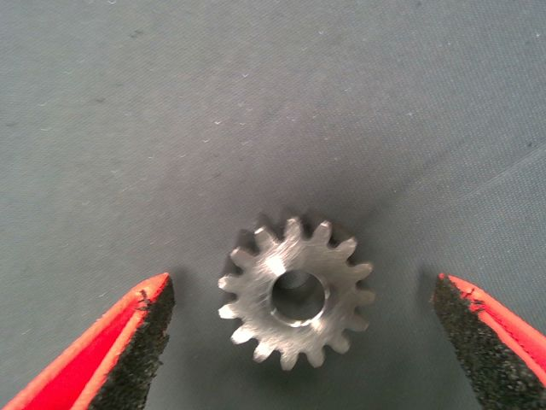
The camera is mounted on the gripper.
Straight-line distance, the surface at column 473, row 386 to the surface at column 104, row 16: fourteen centimetres.
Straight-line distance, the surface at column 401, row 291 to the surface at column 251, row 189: six centimetres.
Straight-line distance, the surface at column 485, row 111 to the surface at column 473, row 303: six centimetres.
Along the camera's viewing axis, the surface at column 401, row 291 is eleven centimetres out.
